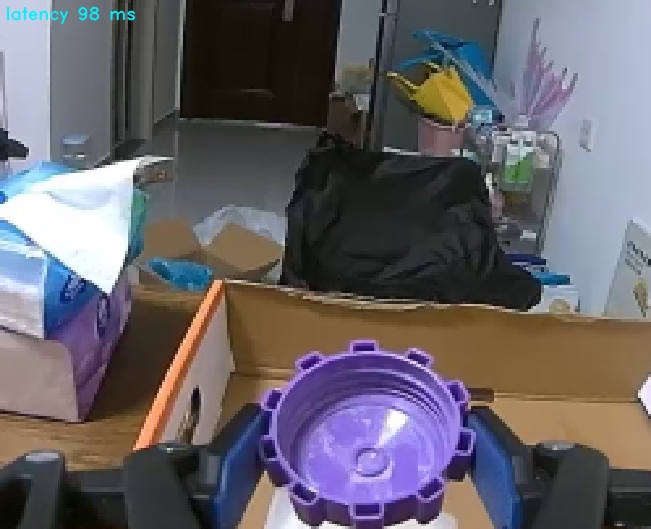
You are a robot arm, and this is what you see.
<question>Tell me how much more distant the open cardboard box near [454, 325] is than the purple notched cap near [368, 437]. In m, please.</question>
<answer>0.25m</answer>
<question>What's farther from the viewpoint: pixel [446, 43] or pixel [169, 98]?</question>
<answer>Pixel [169, 98]</answer>
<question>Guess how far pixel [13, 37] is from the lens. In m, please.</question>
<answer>2.26m</answer>
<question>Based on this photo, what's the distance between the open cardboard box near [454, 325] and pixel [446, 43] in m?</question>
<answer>2.39m</answer>
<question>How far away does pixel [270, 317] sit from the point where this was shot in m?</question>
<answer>0.40m</answer>
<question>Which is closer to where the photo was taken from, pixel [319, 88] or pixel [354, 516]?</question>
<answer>Pixel [354, 516]</answer>
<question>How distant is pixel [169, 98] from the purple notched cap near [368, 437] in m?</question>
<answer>4.59m</answer>
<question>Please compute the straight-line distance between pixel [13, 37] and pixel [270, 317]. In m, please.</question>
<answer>2.49m</answer>
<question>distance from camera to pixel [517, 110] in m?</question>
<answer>2.35m</answer>
